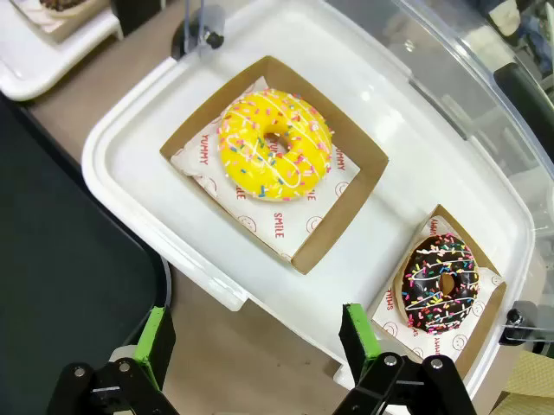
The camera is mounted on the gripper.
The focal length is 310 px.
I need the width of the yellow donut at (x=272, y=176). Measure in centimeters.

8.9 cm

